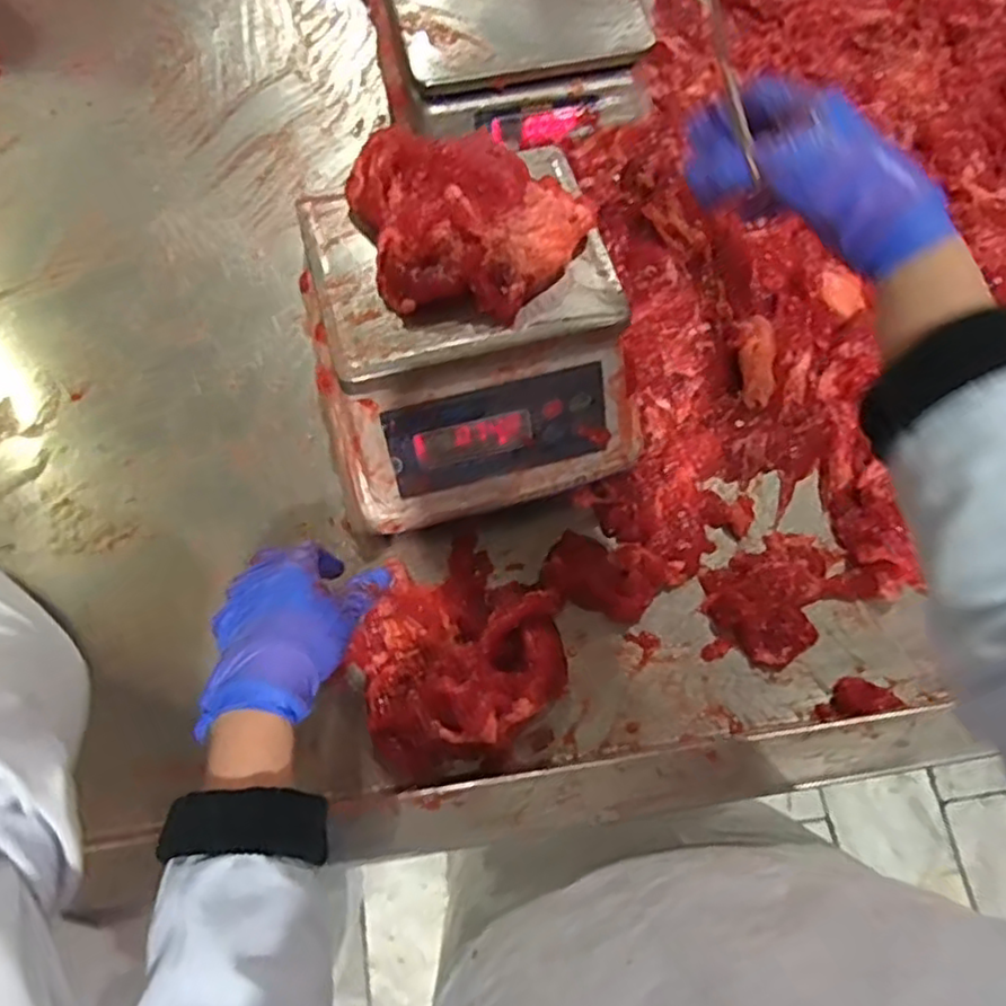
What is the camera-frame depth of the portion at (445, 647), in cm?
55.2
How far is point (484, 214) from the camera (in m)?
0.488
